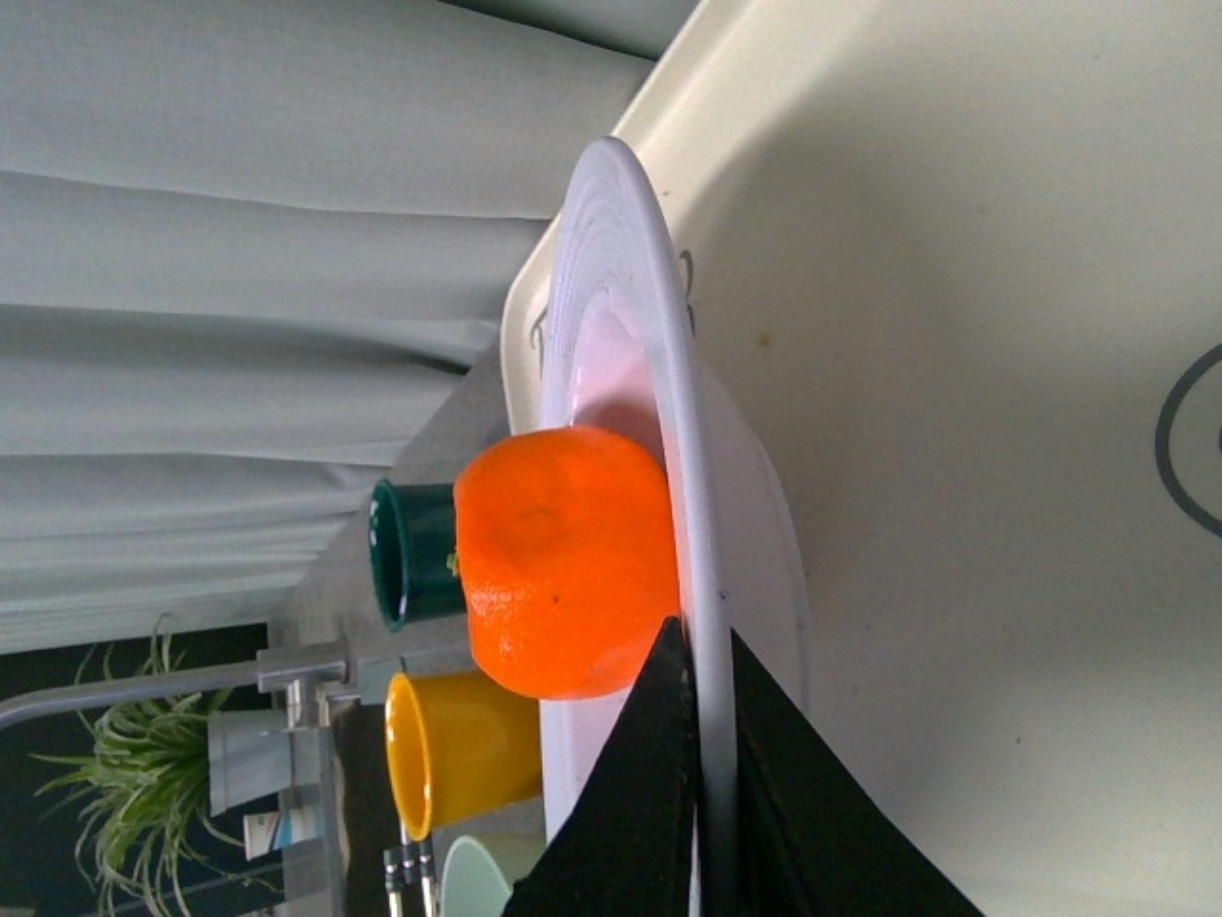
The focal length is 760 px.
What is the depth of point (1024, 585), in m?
0.149
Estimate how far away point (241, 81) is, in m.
0.207
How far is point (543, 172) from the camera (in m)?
0.279
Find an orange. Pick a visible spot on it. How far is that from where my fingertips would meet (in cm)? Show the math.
Where the fingertips would meet: pixel (671, 638), depth: about 10.0 cm
Orange: pixel (562, 511), depth: about 15.1 cm
Forward = object depth - fingertip depth = 15.1 - 10.0 = 5.1 cm
Right of the fingertips: about -1.8 cm
Down from the fingertips: about -1.4 cm
Distance = sqrt(forward^2 + right^2 + down^2) = sqrt(5.1^2 + (-1.8)^2 + (-1.4)^2) = 5.6 cm
